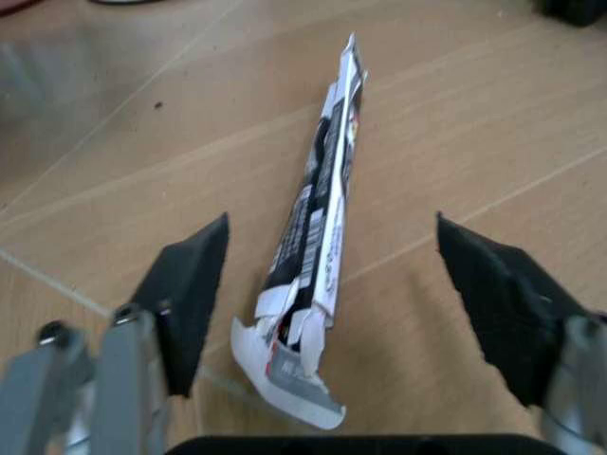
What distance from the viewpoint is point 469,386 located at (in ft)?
0.48

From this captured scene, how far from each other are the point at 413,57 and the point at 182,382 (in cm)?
32.5

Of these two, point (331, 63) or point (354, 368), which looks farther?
point (331, 63)

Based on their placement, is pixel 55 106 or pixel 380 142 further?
pixel 55 106

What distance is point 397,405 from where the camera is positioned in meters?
0.15

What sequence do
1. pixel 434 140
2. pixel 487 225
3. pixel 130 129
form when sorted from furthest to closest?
pixel 130 129 → pixel 434 140 → pixel 487 225

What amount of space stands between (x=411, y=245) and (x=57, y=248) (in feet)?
0.83

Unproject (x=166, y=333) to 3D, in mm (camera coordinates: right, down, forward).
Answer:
(-36, 21, 82)

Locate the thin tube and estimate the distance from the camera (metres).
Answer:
(318, 203), 0.177 metres

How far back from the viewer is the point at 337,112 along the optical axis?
21.0 cm

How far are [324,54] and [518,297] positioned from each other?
0.31m

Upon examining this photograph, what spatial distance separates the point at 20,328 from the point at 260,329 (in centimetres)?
16.5

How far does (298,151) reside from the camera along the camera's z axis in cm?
25.7

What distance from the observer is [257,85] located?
32.2 cm

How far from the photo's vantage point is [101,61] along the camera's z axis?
0.40m

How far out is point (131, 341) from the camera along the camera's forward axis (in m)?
0.07

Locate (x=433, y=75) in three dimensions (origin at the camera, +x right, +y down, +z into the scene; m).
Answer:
(0.130, -0.114, 0.297)

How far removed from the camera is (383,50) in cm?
33.5
